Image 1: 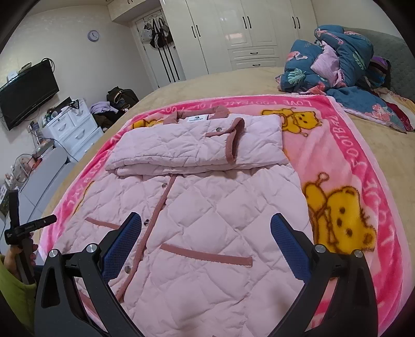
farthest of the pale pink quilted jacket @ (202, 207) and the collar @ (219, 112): The collar.
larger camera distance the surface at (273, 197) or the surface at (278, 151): The surface at (278, 151).
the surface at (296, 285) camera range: 0.138m.
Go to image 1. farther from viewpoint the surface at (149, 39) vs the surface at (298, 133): The surface at (149, 39).
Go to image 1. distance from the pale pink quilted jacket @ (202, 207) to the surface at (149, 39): 3.579m.
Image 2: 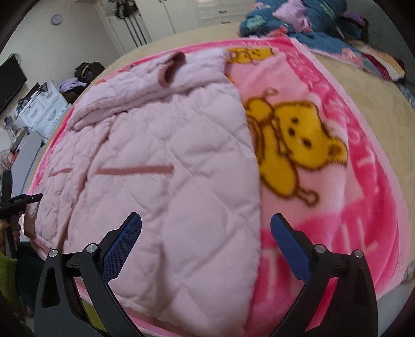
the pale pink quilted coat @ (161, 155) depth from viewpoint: 0.206m.
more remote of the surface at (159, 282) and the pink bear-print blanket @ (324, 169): The pink bear-print blanket @ (324, 169).
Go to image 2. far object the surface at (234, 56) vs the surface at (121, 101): The surface at (234, 56).
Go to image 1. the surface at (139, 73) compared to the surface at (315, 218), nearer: The surface at (315, 218).
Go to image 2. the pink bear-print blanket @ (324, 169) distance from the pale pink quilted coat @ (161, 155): 0.210m.
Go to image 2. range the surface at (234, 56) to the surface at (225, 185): 0.457m.
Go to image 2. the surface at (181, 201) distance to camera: 0.160m.
